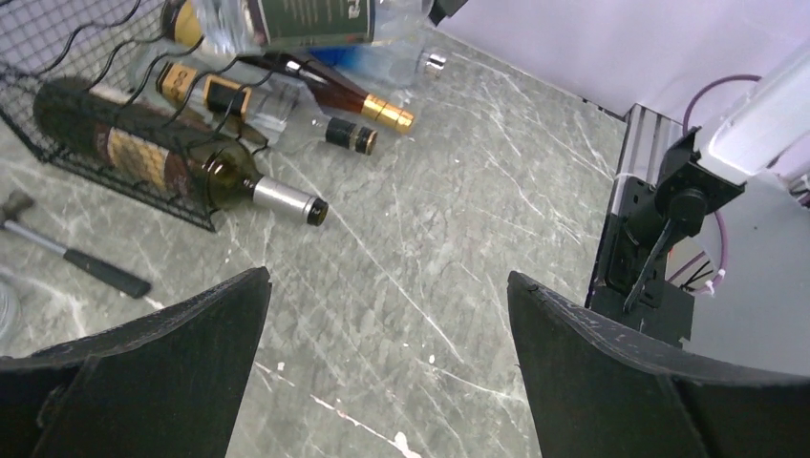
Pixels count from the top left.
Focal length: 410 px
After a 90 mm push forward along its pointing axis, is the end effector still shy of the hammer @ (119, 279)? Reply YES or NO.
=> YES
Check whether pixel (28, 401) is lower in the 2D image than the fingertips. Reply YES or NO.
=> YES
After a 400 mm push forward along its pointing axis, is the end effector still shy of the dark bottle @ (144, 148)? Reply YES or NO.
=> NO
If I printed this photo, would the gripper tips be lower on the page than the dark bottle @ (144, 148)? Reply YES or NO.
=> YES
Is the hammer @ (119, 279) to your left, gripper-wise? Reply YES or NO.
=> YES
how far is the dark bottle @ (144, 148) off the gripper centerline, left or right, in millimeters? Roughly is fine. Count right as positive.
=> -235
